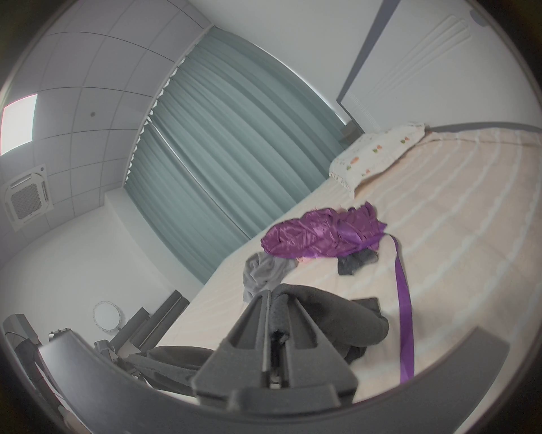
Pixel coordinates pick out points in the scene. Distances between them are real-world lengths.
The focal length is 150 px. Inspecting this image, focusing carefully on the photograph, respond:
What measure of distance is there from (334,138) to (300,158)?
0.410 meters

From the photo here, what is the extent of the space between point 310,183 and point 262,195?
1.825 feet

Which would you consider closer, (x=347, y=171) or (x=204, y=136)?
(x=347, y=171)

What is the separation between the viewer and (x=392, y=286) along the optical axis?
0.181m

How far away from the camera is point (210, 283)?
1.217 metres

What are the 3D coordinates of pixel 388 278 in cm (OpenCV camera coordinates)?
(20.2, 10.5, 19.8)

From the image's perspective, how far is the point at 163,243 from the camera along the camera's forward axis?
8.011 ft

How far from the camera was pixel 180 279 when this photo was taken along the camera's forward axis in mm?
2341

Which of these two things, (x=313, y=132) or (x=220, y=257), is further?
(x=220, y=257)

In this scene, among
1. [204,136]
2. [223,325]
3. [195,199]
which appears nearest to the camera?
[223,325]

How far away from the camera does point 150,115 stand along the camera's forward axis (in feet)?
5.191

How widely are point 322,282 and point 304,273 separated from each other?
0.092m

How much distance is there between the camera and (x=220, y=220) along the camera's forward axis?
6.329 ft

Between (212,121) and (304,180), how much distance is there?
1.290 metres

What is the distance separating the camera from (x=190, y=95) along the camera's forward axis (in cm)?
138.4

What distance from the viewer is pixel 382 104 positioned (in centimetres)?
50.8

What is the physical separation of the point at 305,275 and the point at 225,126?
1.722 metres

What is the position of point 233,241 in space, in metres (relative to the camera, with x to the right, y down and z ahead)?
(-0.519, 0.339, 2.005)

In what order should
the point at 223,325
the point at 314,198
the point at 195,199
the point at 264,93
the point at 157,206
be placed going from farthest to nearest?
the point at 157,206
the point at 195,199
the point at 264,93
the point at 314,198
the point at 223,325

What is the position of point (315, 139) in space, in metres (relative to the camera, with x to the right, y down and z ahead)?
(0.450, -0.789, 1.338)

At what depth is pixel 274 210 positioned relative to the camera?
170.6 centimetres

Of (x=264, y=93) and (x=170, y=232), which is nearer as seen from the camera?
(x=264, y=93)

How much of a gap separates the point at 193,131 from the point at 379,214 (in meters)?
2.058
